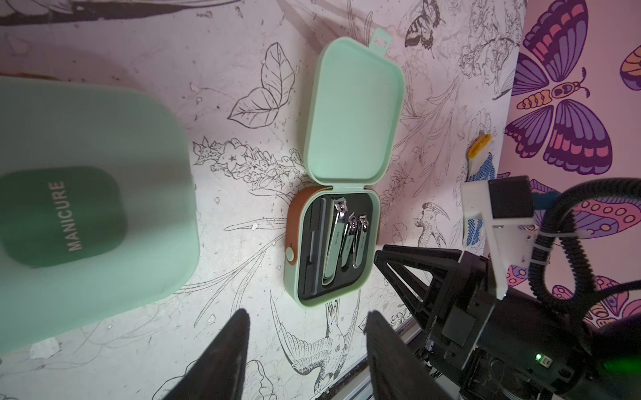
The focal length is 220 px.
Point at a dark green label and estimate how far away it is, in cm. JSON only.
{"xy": [63, 222], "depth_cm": 10.0}
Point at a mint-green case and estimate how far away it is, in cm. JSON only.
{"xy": [98, 228], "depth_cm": 10.7}
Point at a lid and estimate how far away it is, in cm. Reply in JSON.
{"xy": [359, 81], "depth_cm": 22.1}
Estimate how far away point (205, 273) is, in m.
0.169
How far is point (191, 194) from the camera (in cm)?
12.9
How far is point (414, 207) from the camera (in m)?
0.324
